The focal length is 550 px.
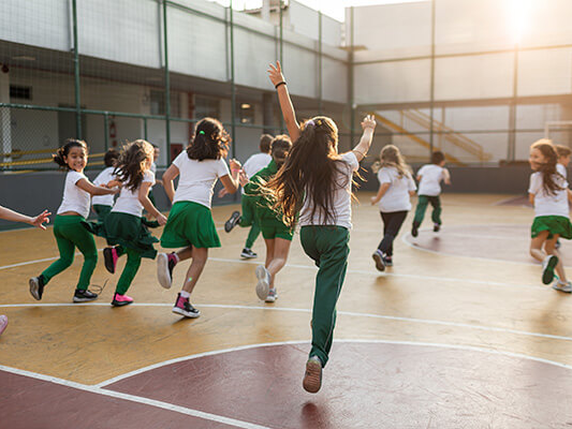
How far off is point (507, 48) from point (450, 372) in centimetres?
1893

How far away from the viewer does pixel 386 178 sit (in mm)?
6710

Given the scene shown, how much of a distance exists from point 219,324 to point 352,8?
66.5 ft

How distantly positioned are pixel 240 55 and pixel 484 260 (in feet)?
37.7

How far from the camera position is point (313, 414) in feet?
9.22

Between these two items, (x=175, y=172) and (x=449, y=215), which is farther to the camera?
(x=449, y=215)

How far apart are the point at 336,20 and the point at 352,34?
966 millimetres

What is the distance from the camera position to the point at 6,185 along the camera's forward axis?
10438mm

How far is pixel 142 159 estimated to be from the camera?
4791 mm

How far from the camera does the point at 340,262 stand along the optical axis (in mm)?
3151

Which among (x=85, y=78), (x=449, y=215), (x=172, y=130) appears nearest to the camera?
(x=449, y=215)

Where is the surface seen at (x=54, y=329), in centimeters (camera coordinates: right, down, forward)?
(-178, 89, 419)

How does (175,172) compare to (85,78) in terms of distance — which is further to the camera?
(85,78)

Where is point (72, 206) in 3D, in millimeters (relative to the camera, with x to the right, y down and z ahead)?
(-1897, -71, 4848)

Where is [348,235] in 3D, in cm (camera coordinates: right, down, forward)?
(36, 12, 321)

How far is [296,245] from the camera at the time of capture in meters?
8.50

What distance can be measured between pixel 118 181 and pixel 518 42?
1850 cm

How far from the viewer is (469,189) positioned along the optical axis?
68.2ft

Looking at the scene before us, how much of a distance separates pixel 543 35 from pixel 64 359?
65.6ft

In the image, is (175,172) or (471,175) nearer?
(175,172)

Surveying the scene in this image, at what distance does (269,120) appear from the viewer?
63.9 ft

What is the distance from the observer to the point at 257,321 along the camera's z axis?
4470 mm

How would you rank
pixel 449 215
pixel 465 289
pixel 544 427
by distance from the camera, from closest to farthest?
pixel 544 427 → pixel 465 289 → pixel 449 215
